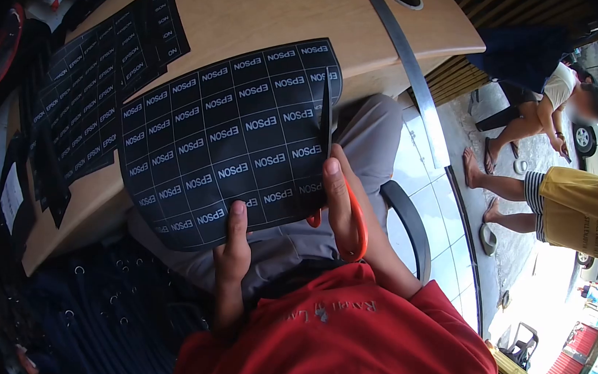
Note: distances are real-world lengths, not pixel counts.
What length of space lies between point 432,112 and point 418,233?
0.274 m

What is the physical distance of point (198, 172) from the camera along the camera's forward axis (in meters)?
0.220

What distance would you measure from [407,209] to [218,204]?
382 millimetres

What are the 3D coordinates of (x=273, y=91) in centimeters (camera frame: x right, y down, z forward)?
(-2.7, -10.2, 22.4)

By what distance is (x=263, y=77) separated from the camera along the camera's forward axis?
22.6cm

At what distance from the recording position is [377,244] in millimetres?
240

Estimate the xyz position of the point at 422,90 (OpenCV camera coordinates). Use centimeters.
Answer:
(15.9, -12.7, 24.1)

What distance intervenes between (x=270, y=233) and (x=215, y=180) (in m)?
0.251

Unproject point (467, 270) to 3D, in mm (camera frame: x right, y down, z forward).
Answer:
(1048, 508, 1034)

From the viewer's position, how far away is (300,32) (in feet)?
0.764

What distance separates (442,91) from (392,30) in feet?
2.469

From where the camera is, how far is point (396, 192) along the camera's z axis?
457 mm

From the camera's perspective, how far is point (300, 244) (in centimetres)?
40.0

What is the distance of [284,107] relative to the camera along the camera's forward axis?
226 millimetres

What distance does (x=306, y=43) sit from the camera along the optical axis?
23.1 cm

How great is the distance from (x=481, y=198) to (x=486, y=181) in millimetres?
168

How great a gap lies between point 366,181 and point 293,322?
301 millimetres

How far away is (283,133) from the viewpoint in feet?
0.747
